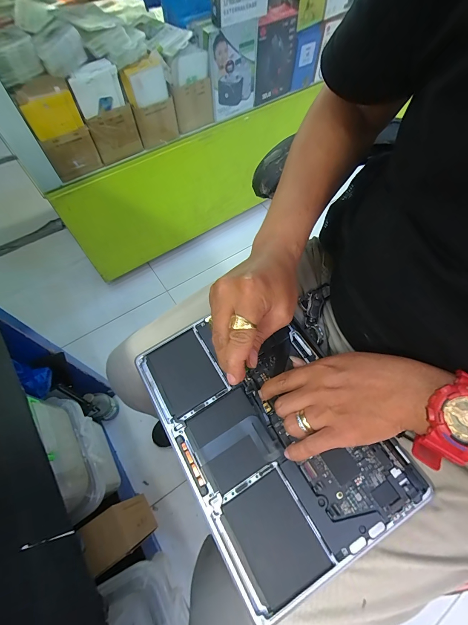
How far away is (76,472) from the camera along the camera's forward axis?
0.542m

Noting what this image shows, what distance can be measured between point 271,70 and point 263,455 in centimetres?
105.8

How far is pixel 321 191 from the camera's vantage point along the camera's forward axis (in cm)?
33.1

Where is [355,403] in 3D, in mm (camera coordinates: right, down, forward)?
(108, 81, 253)

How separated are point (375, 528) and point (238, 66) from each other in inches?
41.28

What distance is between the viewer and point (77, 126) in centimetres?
67.7

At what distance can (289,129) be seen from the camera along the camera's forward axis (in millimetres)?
1047

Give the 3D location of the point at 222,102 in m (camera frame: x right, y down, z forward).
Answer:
(-0.034, -0.625, 0.851)

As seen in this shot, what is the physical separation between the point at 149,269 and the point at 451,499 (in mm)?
1109

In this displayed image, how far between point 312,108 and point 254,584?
0.513m

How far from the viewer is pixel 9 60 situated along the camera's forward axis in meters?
0.558

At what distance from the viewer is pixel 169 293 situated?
3.745 ft

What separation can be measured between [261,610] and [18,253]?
4.847ft

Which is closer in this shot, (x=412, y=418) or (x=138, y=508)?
(x=412, y=418)

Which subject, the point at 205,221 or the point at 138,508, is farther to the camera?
the point at 205,221

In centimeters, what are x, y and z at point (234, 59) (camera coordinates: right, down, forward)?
(0.2, -69.4, 78.2)

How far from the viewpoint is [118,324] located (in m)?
1.073

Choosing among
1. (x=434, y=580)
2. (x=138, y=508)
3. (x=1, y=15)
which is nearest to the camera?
(x=434, y=580)

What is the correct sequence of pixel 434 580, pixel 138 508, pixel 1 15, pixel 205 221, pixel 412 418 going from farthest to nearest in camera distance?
1. pixel 205 221
2. pixel 1 15
3. pixel 138 508
4. pixel 434 580
5. pixel 412 418

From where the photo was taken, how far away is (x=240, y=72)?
2.668ft

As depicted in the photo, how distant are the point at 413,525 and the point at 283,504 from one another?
12.4cm

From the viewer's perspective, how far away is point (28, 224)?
4.355ft

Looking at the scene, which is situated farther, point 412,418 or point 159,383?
point 159,383
